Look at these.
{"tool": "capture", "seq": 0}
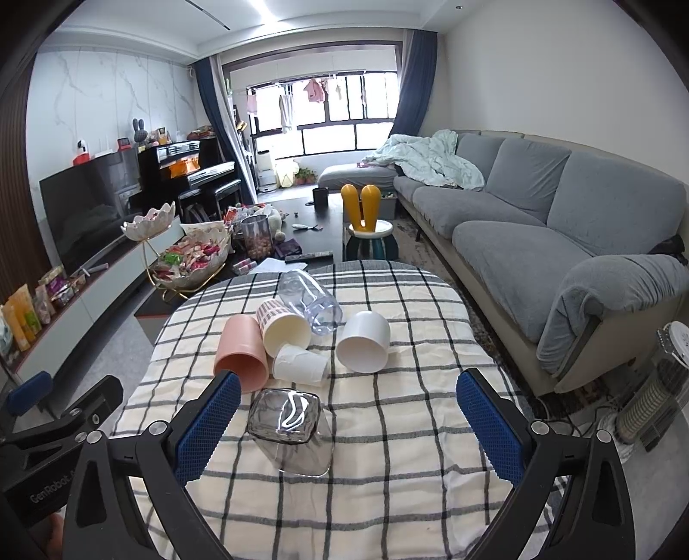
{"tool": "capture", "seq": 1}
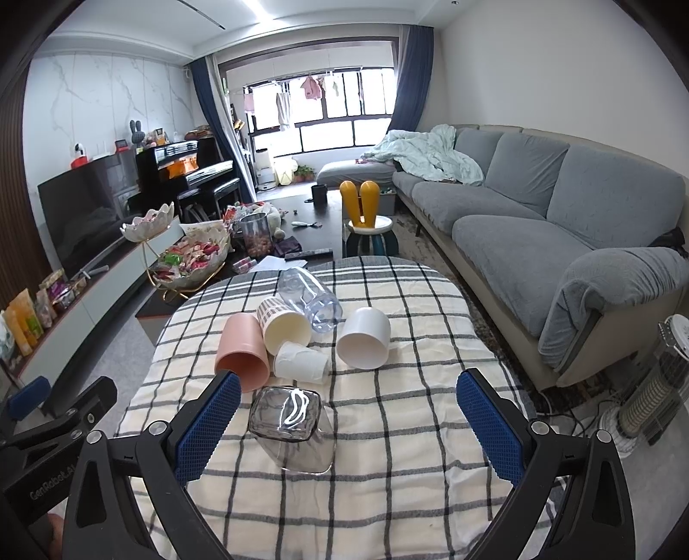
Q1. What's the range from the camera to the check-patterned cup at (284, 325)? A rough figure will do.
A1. Approximately 14 inches.

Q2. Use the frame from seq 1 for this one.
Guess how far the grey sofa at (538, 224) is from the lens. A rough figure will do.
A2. Approximately 38 inches.

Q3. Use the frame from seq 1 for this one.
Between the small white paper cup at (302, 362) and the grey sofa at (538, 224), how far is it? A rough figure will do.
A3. Approximately 47 inches.

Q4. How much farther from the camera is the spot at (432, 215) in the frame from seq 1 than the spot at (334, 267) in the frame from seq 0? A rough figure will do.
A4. 28 inches.

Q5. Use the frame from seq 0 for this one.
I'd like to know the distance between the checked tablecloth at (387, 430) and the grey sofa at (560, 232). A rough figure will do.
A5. Approximately 51 inches.

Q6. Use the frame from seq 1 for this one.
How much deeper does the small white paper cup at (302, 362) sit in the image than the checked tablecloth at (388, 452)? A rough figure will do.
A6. Approximately 3 inches.

